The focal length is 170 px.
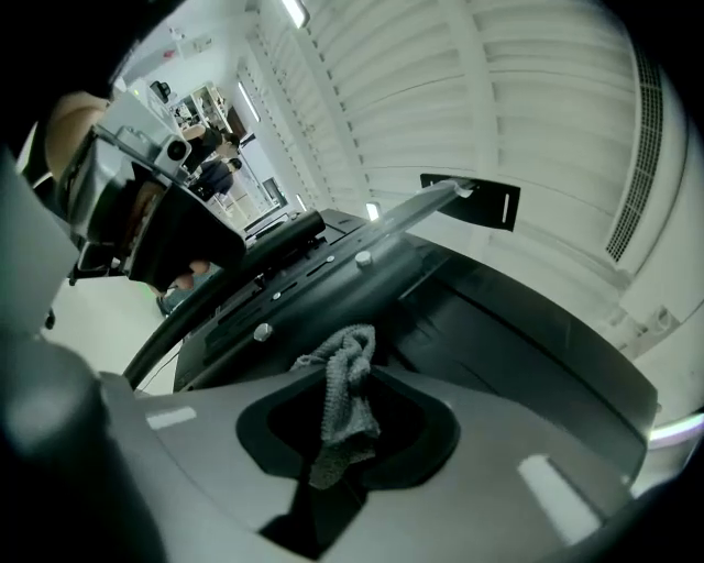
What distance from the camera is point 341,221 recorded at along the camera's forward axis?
1.870 feet

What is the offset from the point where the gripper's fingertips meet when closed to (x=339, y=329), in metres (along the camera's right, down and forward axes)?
(-0.002, -0.019, 0.007)

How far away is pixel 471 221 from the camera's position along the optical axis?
36.0 centimetres

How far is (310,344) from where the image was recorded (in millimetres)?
106

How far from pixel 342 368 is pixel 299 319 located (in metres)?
0.043

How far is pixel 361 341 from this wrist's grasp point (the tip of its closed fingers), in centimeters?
1.8

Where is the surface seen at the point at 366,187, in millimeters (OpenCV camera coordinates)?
(213, -1414, 2329)

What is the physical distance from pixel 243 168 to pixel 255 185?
576 mm

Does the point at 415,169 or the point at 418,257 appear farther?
the point at 415,169

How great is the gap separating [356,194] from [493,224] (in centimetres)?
242.6

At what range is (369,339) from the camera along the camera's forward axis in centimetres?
11.4

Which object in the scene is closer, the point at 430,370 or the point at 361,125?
the point at 430,370

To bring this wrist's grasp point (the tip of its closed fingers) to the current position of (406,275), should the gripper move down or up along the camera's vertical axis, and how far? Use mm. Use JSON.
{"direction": "up", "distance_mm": 57}

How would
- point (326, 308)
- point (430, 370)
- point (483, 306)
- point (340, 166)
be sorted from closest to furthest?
1. point (326, 308)
2. point (430, 370)
3. point (483, 306)
4. point (340, 166)

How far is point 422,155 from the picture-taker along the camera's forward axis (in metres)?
1.307

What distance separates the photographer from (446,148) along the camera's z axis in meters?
1.082

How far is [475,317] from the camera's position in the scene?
0.640 feet

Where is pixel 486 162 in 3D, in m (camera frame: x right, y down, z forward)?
(0.929, -0.822, 0.819)

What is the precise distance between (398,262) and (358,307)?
46 mm

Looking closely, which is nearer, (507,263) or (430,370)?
(430,370)

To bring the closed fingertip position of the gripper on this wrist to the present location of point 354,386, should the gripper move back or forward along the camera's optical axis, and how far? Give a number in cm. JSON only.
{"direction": "back", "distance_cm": 1.9}

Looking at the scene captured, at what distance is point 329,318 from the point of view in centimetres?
10.8

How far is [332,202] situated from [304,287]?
4030 mm

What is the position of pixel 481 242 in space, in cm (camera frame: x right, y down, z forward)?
(116.3, -34.5, 127.1)

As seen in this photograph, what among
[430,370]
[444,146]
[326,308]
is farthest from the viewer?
[444,146]

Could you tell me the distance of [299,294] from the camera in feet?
0.644

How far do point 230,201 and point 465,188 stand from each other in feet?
17.136
